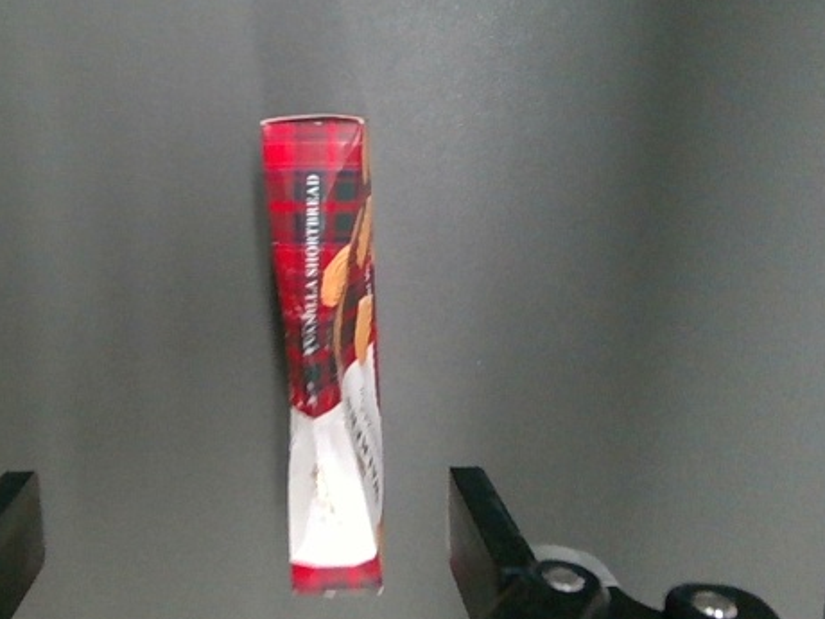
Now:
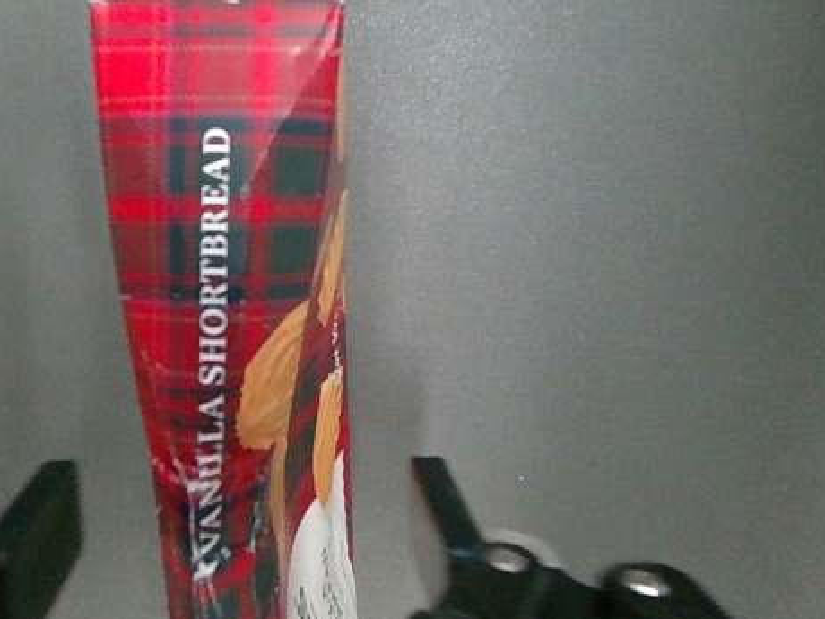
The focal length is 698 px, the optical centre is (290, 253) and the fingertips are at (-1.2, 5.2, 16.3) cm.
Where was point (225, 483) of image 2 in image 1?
[317, 316]
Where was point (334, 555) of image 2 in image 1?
[367, 394]
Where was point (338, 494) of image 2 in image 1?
[370, 364]
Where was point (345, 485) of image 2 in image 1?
[374, 363]
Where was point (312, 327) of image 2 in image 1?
[354, 261]
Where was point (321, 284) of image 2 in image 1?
[360, 242]
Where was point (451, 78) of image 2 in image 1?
[432, 131]
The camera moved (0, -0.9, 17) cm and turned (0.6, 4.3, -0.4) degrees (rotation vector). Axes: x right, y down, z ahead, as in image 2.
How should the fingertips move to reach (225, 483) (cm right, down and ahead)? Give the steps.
Same point in image 1: (317, 316)
Lens distortion: small
Without the rotation = (317, 316) rotated by (-0.6, -4.3, 0.4) degrees = (264, 323)
Shift in y = 323 - 483 = -160 px
Pixels from centre = 323 - 253 = 70 px
Depth = (focal length · move down - pixels from centre · move ahead) / shift = (698 · (-0.9) - 70 · 17) / (-160) = (-628.2 - 1190) / (-160) = -1818.2 / (-160) = 11.4 cm
Right of the camera = (x - centre x) · depth / focal length = (225 - 290) · 11.4 / 698 = -1.1 cm
Down from the camera = (y - centre y) · depth / focal length = (483 - 253) · 11.4 / 698 = 3.8 cm
Offset = (right, down, depth) - fingertips = (-1.1, 3.8, 11.4) - (-1.2, 5.2, 16.3) = (0.1, -1.4, -4.9) cm
Would the fingertips close on that exact spot? no
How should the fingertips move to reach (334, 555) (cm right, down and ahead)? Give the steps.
Same point in image 1: (367, 394)
Lens distortion: small
Without the rotation = (367, 394) rotated by (-0.6, -4.3, 0.4) degrees = (313, 401)
Shift in y = 401 - 555 = -154 px
Pixels from centre = 401 - 253 = 148 px
Depth = (focal length · move down - pixels from centre · move ahead) / shift = (698 · (-0.9) - 148 · 17) / (-154) = (-628.2 - 2516) / (-154) = -3144.2 / (-154) = 20.4 cm
Right of the camera = (x - centre x) · depth / focal length = (334 - 290) · 20.4 / 698 = 1.3 cm
Down from the camera = (y - centre y) · depth / focal length = (555 - 253) · 20.4 / 698 = 8.8 cm
Offset = (right, down, depth) - fingertips = (1.3, 8.8, 20.4) - (-1.2, 5.2, 16.3) = (2.5, 3.6, 4.1) cm
Would the fingertips close on that exact spot? no
